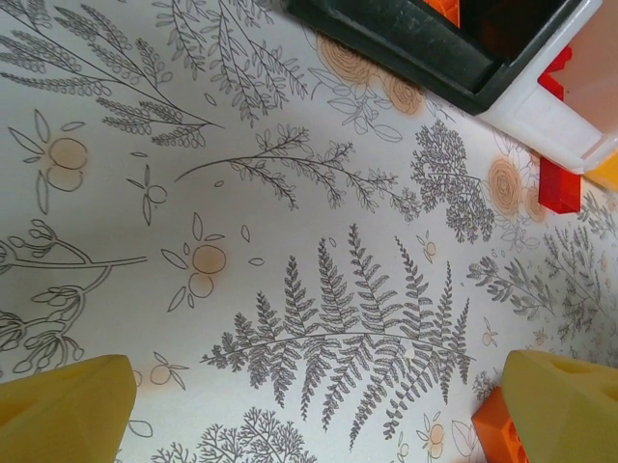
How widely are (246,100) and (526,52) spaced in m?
0.136

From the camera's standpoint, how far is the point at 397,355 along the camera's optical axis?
0.624ft

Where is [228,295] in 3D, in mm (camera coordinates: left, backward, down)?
(32, -145, 25)

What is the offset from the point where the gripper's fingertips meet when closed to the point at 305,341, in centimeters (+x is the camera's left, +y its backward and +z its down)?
(0.5, -6.8, 1.3)

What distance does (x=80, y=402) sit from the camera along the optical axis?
74 millimetres

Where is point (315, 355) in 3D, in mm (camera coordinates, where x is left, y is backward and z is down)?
(-1, -164, 54)

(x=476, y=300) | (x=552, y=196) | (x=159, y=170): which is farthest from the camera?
(x=552, y=196)

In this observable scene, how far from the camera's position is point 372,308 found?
184mm

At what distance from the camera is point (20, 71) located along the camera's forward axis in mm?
116

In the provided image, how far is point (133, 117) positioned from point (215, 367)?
9.6cm

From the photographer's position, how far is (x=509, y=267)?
0.253 metres

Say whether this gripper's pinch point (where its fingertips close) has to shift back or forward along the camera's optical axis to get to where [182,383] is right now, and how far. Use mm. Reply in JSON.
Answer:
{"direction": "forward", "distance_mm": 40}

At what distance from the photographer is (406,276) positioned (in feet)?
0.652

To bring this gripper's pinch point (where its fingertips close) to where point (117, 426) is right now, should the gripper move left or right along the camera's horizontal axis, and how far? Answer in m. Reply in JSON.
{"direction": "left", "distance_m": 0.047}

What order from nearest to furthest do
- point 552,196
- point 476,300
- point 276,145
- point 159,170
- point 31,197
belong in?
point 31,197 < point 159,170 < point 276,145 < point 476,300 < point 552,196

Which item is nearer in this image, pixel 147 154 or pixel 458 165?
pixel 147 154

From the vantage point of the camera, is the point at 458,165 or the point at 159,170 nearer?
the point at 159,170

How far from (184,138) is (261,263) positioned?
5.7 cm

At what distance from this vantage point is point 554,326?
0.913 feet

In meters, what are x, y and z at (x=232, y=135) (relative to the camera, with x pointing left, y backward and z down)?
(0.032, -0.152, -0.039)

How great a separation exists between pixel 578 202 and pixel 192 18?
0.292 metres

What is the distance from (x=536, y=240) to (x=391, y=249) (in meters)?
0.148

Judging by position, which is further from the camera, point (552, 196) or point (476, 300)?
point (552, 196)

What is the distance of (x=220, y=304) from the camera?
0.471 ft

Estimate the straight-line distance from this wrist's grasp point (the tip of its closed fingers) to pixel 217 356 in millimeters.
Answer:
62

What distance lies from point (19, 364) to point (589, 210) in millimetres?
401

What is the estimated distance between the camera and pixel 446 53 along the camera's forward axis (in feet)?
0.565
